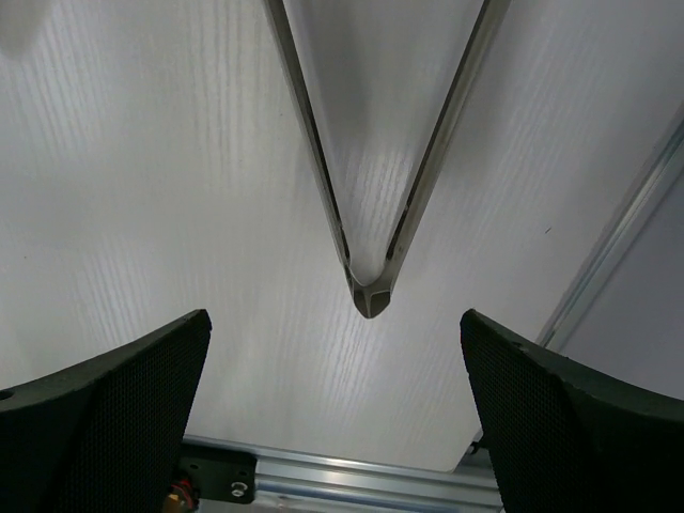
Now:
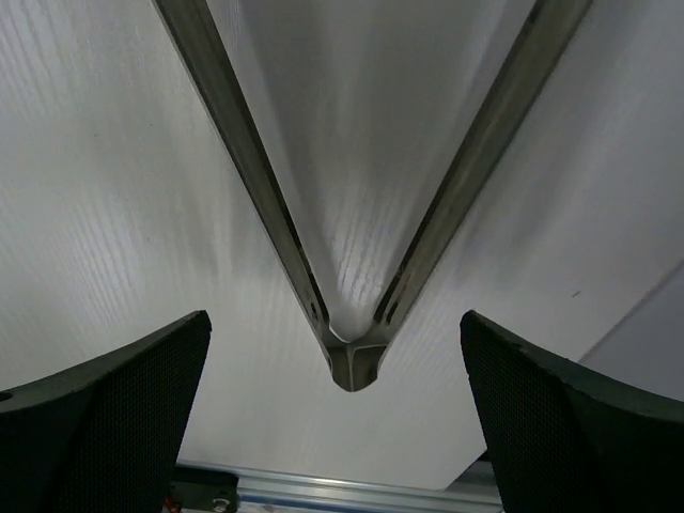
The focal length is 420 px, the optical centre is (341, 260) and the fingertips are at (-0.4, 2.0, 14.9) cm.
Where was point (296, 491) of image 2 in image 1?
[313, 477]
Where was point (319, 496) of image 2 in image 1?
[334, 482]
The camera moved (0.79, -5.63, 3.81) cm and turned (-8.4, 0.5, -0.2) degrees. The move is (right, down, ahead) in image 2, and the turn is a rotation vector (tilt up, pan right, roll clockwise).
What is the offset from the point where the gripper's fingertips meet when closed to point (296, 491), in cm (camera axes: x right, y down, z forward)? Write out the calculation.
In image 1: (313, 477)
Lens distortion: small
Without the rotation = (313, 477) rotated by (8.4, -0.5, 0.2) degrees = (311, 404)
Parallax in y = 404 - 491 = -87 px
Pixels from centre = 404 - 260 = 144 px
Depth = (focal length * move down - pixels from centre * move ahead) / parallax = (420 * (-5.63) - 144 * 3.81) / (-87) = (-2364.6 - 548.64) / (-87) = -2913.24 / (-87) = 33.5 cm
Right of the camera ≈ -3.6 cm
Down from the camera ≈ 18.7 cm
Offset = (right, down, depth) - fingertips = (-3.6, 18.7, 33.5) - (-0.4, 2.0, 14.9) = (-3.2, 16.7, 18.6) cm
If I closed now, would that point be between the fingertips? no
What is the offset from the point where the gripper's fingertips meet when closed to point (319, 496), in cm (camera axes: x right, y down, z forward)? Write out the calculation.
In image 1: (334, 482)
Lens distortion: small
Without the rotation = (334, 482) rotated by (8.4, -0.5, 0.2) degrees = (330, 408)
Parallax in y = 408 - 496 = -88 px
Pixels from centre = 408 - 260 = 148 px
Depth = (focal length * move down - pixels from centre * move ahead) / parallax = (420 * (-5.63) - 148 * 3.81) / (-88) = (-2364.6 - 563.88) / (-88) = -2928.48 / (-88) = 33.3 cm
Right of the camera ≈ -1.8 cm
Down from the camera ≈ 19.0 cm
Offset = (right, down, depth) - fingertips = (-1.8, 19.0, 33.3) - (-0.4, 2.0, 14.9) = (-1.4, 17.0, 18.4) cm
If I closed now, would that point be between the fingertips? no
